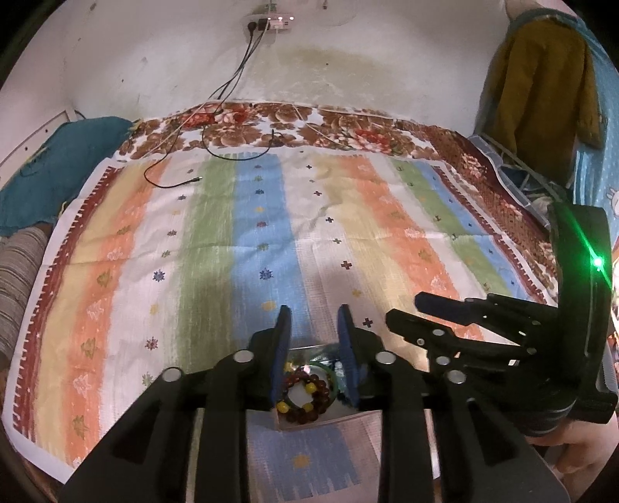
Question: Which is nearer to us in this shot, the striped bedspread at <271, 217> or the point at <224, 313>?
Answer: The point at <224, 313>

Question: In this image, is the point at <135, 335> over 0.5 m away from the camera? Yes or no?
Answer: No

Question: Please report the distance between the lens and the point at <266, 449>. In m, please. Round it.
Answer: 0.20 m

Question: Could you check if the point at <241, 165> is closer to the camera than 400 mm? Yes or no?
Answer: No

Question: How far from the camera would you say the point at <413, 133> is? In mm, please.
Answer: 887 mm

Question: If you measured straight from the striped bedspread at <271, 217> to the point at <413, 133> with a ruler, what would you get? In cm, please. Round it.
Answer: 81 cm

